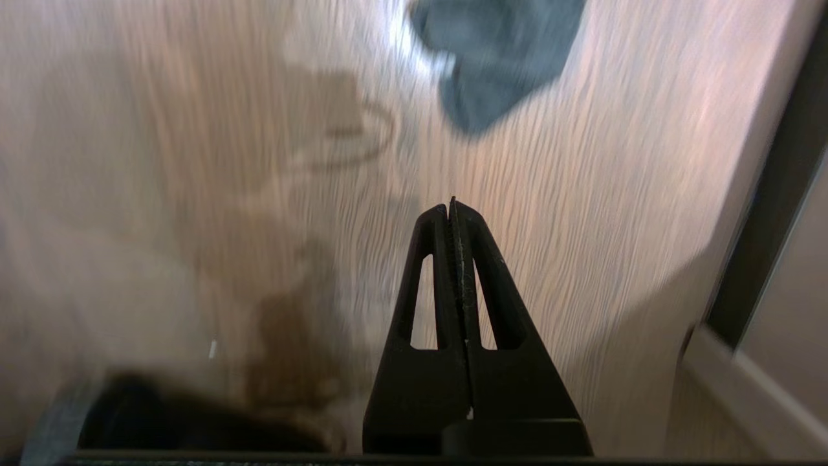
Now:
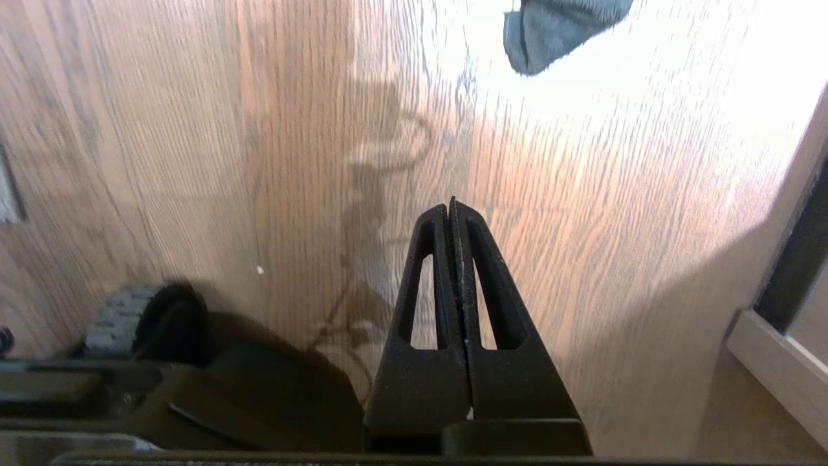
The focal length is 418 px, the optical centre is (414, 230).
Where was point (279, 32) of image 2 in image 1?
[200, 113]
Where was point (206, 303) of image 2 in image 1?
[159, 390]
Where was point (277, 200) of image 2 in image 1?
[222, 280]
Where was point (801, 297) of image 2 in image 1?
[746, 318]
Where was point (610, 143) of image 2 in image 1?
[557, 191]
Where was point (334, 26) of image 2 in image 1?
[260, 104]
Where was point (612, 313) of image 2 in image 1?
[574, 346]
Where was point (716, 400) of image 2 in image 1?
[678, 409]
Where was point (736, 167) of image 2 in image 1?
[678, 201]
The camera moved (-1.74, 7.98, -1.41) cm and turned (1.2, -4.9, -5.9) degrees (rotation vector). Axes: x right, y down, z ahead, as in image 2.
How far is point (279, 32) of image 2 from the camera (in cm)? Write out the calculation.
Match in image 1: (200, 113)
Lens distortion: small
Without the rotation = (200, 113) rotated by (-1.2, 4.9, 5.9) degrees = (256, 108)
Parallax in y = 108 - 32 = 76 px
Pixels from centre = 108 - 230 = -122 px
Depth = (focal length * move down - pixels from centre * move ahead) / parallax = (418 * 7.98 - (-122) * (-1.41)) / 76 = (3335.64 - 172.02) / 76 = 3163.62 / 76 = 41.6 cm
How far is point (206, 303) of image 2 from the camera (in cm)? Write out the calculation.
Match in image 1: (159, 390)
Lens distortion: small
Without the rotation = (159, 390) rotated by (-1.2, 4.9, 5.9) degrees = (189, 368)
Parallax in y = 368 - 303 = 65 px
Pixels from centre = 368 - 230 = 138 px
Depth = (focal length * move down - pixels from centre * move ahead) / parallax = (418 * 7.98 - 138 * (-1.41)) / 65 = (3335.64 - (-194.58)) / 65 = 3530.22 / 65 = 54.3 cm
